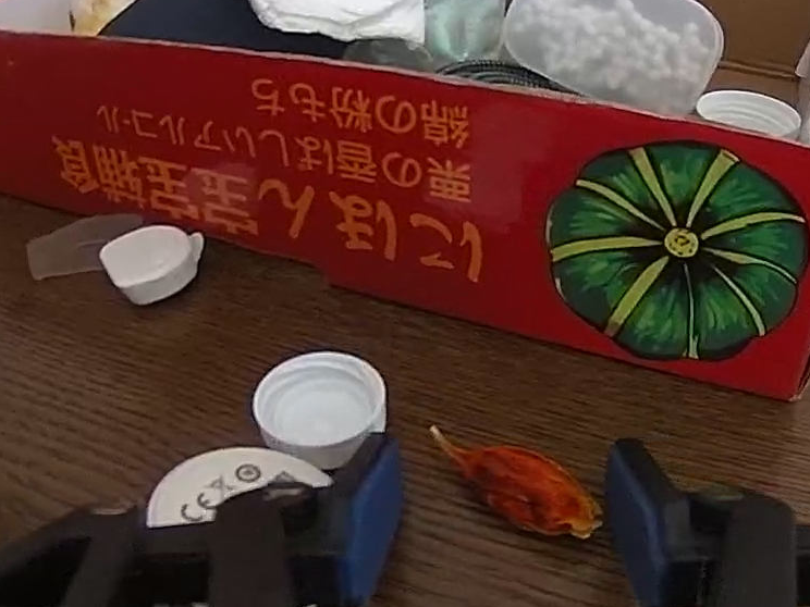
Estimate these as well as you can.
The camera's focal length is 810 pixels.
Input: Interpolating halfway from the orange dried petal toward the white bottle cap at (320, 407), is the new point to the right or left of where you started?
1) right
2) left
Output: 2
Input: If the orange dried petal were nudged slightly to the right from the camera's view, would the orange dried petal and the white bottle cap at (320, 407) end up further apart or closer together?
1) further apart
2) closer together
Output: 1
